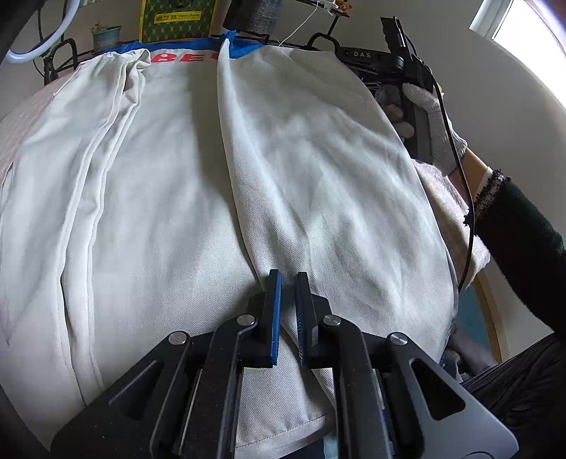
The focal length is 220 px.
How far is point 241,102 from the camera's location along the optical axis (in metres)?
0.190

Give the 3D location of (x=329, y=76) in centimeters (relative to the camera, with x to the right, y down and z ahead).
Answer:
(5.4, -17.6, 21.6)

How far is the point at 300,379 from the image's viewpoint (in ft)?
0.287

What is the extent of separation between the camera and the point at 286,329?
0.100 metres

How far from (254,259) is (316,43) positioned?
1.400 m

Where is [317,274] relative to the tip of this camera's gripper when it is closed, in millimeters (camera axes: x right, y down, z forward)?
(19, -7, -14)

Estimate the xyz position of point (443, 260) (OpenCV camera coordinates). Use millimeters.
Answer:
(135, 32, 147)

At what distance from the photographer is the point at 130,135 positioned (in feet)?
0.457

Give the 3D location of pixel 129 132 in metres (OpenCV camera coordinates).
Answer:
(-0.132, -0.077, 0.141)

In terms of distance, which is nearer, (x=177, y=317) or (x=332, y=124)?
(x=177, y=317)

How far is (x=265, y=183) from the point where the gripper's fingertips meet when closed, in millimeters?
62

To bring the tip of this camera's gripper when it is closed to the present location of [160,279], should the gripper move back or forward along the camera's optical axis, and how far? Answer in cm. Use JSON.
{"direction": "back", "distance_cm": 3.6}

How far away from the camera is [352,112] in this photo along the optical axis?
20.2cm

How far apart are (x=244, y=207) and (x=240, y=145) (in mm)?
50

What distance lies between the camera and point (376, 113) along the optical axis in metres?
0.197

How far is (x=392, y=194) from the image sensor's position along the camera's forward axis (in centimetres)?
16.5

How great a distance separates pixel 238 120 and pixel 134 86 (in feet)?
0.445

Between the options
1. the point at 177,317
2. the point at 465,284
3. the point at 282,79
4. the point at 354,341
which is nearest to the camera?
the point at 354,341

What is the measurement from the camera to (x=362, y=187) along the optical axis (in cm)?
16.2

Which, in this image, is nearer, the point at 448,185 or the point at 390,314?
the point at 390,314

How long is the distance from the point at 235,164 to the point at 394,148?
151mm

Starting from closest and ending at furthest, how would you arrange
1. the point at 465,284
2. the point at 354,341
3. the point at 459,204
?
the point at 354,341 < the point at 465,284 < the point at 459,204

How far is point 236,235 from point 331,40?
121.7cm

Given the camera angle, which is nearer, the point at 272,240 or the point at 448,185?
the point at 272,240

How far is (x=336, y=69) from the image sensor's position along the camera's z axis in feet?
0.703

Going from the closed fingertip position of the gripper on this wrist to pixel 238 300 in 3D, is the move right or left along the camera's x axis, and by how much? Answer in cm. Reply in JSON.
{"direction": "left", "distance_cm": 2.2}

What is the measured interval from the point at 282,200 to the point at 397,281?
93 mm
